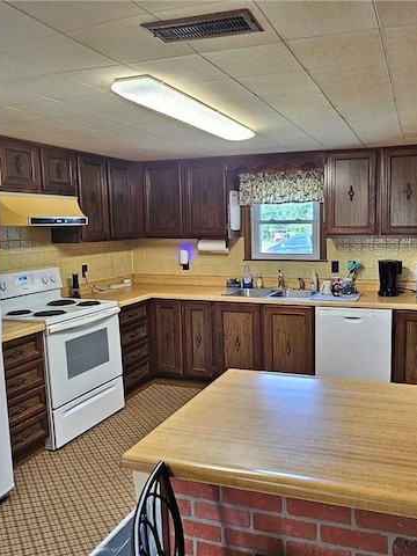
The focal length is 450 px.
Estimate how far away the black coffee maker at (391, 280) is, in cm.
408.2
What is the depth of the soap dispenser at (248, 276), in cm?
464.8
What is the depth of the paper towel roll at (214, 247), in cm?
467.6
